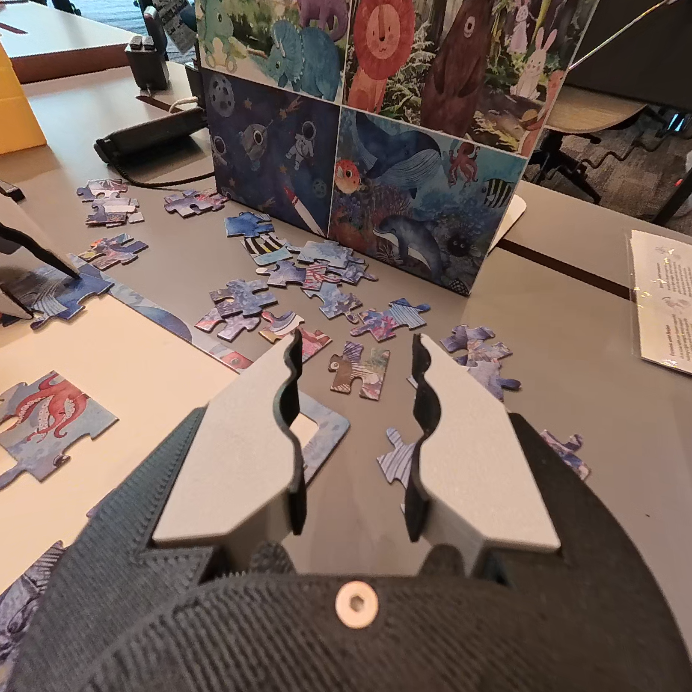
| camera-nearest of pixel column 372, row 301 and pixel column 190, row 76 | pixel column 372, row 301 |
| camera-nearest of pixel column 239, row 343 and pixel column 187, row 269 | pixel column 239, row 343 |
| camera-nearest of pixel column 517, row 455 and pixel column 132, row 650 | pixel column 132, row 650 |
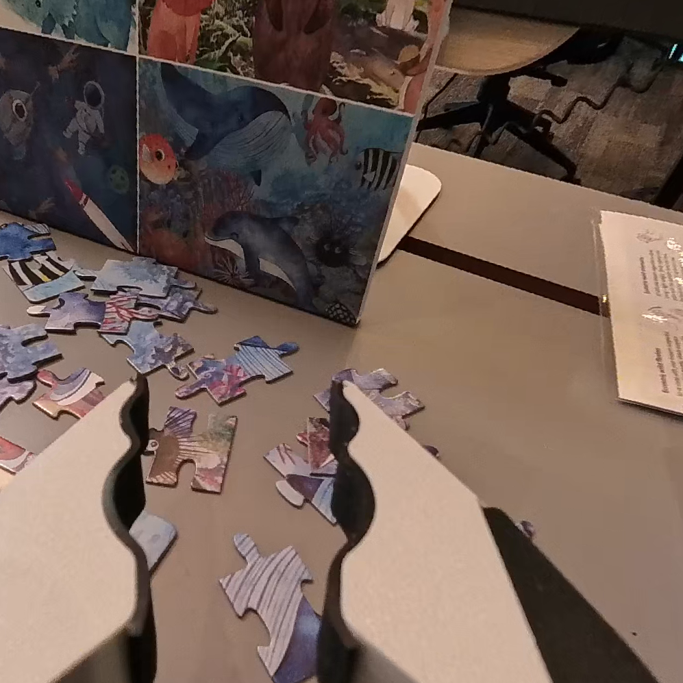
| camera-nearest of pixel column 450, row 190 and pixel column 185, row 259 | pixel column 185, row 259 |
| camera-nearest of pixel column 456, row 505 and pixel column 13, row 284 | pixel column 456, row 505 |
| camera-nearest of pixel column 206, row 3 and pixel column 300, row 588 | pixel column 300, row 588 |
